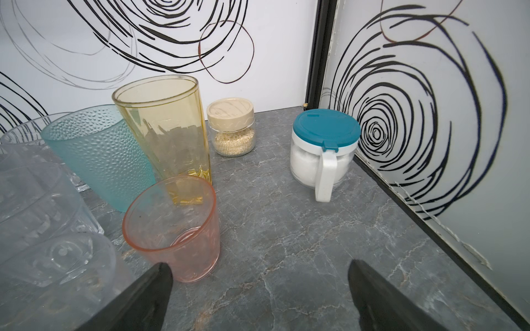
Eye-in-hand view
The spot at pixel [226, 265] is 0.0 in above the countertop.
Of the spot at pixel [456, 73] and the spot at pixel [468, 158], the spot at pixel [468, 158] is lower.
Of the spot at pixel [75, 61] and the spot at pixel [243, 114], the spot at pixel [75, 61] is higher.
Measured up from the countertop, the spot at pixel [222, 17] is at 7.1 in.
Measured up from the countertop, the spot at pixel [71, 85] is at 3.5 in.
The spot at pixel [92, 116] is 4.1 in above the countertop.
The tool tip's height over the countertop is 3.9 in.
